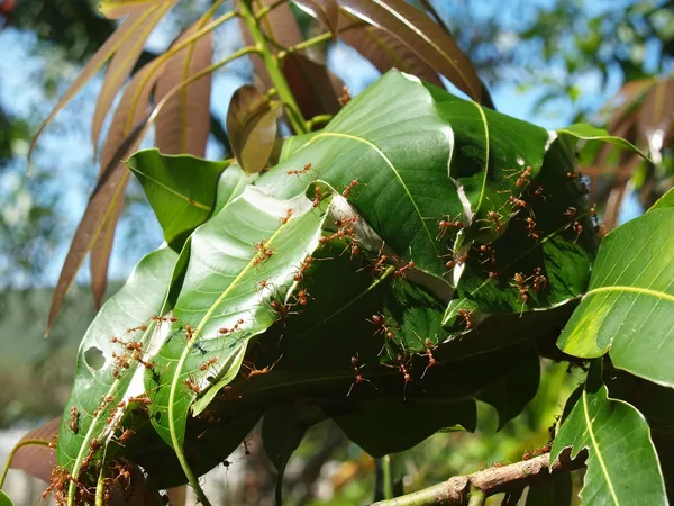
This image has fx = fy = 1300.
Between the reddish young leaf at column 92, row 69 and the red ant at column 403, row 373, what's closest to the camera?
red ant
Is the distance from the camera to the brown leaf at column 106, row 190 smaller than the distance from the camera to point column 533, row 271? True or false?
false
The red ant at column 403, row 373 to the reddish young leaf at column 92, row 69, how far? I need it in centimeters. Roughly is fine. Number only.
20
